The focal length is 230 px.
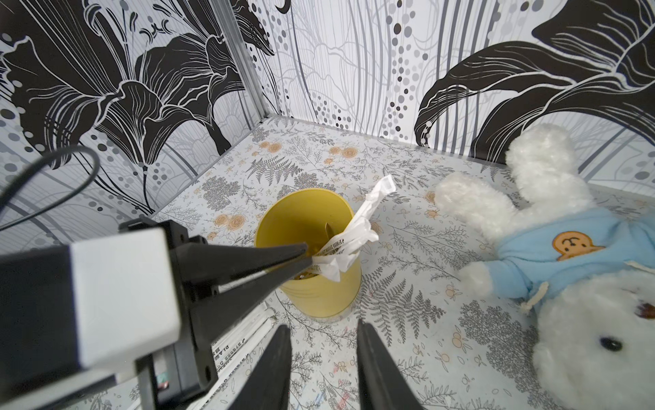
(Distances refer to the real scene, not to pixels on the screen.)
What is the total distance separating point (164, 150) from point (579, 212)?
0.811 m

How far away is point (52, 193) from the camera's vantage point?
18.49 inches

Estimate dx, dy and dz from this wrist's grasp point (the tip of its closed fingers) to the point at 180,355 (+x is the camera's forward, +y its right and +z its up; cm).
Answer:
(1.5, -7.0, -1.7)

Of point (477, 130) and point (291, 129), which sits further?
point (291, 129)

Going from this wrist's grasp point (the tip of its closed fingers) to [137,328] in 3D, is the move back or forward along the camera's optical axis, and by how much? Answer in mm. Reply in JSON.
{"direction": "back", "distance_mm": 40}

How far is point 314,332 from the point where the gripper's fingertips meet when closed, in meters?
0.267

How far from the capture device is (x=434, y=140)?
52.9 centimetres

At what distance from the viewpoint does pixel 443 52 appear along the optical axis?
41.5cm

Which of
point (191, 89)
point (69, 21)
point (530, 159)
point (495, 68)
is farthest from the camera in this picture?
point (191, 89)

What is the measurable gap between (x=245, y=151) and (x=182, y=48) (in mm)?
269

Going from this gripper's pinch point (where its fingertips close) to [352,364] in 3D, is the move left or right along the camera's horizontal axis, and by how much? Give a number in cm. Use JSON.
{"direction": "right", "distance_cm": 3.7}

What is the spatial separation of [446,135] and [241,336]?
0.535 m

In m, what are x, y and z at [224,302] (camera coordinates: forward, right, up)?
(0.123, -0.054, -0.049)

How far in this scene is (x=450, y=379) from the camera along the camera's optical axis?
27.2 centimetres

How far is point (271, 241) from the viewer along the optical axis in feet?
0.931

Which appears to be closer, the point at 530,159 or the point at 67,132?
the point at 530,159

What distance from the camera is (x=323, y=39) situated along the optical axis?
1.731 ft

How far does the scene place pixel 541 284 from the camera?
0.260 meters

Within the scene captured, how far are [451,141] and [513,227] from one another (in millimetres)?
255

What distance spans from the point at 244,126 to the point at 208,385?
780mm

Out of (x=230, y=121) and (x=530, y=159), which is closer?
(x=530, y=159)

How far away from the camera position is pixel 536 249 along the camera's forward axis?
270mm

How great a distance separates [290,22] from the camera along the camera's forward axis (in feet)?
1.787

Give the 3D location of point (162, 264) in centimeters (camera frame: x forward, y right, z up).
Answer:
(6.3, -4.5, -1.5)

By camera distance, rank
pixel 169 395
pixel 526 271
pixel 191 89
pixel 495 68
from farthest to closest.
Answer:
pixel 191 89
pixel 495 68
pixel 526 271
pixel 169 395

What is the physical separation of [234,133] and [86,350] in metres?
0.796

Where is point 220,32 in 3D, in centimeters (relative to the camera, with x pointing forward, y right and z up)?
(63.3, -28.6, 44.4)
